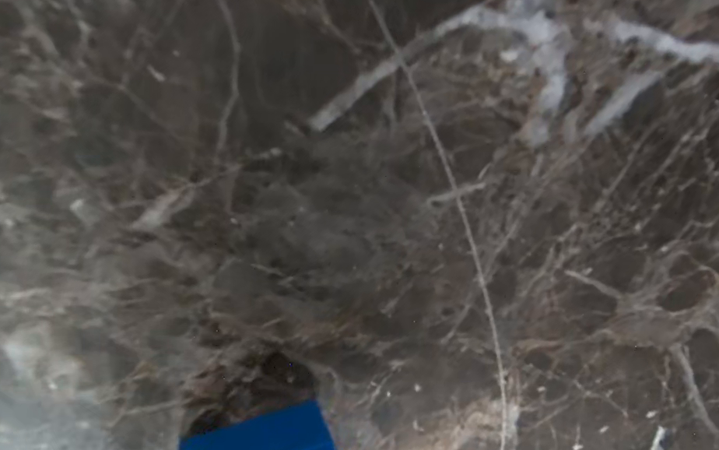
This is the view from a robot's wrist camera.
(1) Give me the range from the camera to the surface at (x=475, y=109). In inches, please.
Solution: 4.7
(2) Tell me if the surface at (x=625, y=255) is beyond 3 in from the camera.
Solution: yep
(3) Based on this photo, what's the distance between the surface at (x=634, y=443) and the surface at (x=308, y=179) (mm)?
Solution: 112
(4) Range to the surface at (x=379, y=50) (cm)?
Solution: 11.1
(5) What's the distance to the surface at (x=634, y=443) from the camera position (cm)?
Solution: 14.4
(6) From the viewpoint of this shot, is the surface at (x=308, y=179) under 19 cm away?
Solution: yep
